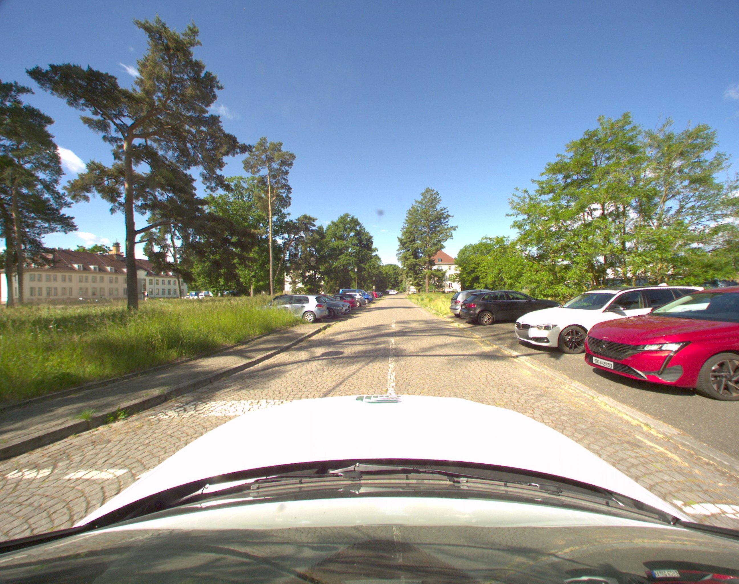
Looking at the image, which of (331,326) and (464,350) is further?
(331,326)

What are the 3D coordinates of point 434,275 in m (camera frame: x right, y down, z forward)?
(15.84, -4.01, 73.33)

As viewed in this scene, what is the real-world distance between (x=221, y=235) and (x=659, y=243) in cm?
2090

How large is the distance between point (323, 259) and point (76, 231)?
4681 cm

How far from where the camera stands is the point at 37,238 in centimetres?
3780

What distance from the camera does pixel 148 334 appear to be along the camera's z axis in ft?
20.0

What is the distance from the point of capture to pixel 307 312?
14236 mm

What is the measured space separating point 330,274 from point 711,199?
70018 millimetres

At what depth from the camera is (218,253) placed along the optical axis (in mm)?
16232

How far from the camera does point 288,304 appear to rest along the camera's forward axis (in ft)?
42.8

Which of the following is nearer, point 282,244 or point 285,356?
point 285,356

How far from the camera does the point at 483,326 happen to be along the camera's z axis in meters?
11.5

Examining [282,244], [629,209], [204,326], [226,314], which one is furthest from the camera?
[282,244]

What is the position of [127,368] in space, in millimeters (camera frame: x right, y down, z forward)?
(-4657, 1449, 5206)

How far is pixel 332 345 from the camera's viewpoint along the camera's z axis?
8.28m

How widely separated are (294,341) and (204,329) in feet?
8.12

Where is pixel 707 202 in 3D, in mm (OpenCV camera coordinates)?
(16634, -4357, 13818)

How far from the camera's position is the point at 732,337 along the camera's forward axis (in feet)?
11.9

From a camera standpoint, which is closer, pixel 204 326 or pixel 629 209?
pixel 204 326

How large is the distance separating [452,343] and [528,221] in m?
10.8

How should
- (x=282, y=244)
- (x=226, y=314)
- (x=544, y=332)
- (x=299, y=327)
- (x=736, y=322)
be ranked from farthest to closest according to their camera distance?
1. (x=282, y=244)
2. (x=299, y=327)
3. (x=226, y=314)
4. (x=544, y=332)
5. (x=736, y=322)

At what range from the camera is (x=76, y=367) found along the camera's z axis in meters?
4.83

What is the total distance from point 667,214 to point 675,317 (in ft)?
64.3
